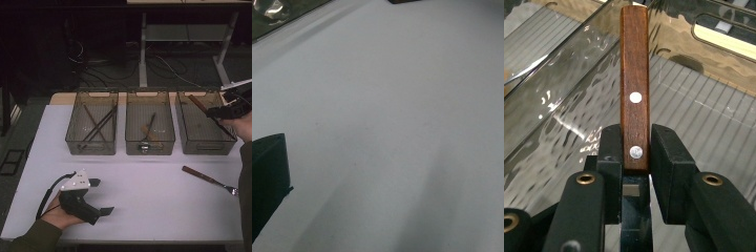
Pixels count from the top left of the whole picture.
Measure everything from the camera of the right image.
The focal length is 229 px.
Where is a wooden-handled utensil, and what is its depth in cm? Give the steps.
Pixel: (634, 83)
Opposite edges: (621, 89), (648, 89)
Size in pixels = 648 − 621 = 27 px
Real size ≈ 1.2 cm
Depth = focal length × real size / size in pixels = 229 × 1.2 / 27 = 10.2 cm
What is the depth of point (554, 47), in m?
0.293
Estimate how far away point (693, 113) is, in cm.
23.5
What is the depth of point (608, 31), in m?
0.231
